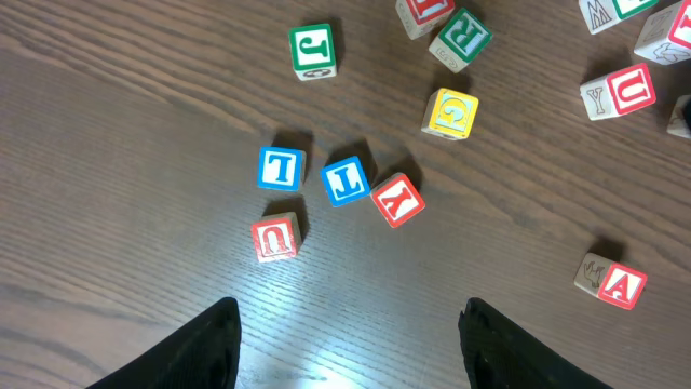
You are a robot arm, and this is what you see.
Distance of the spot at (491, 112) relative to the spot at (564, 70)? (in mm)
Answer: Estimated: 66 millimetres.
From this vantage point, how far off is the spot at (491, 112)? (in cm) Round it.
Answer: I'd say 28 centimetres.
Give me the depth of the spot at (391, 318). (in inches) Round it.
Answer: Roughly 12 inches from the viewpoint.
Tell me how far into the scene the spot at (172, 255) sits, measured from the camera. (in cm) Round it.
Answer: I'd say 29 centimetres.
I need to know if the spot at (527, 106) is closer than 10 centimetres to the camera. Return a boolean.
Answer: false
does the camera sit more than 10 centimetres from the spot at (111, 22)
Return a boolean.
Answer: true
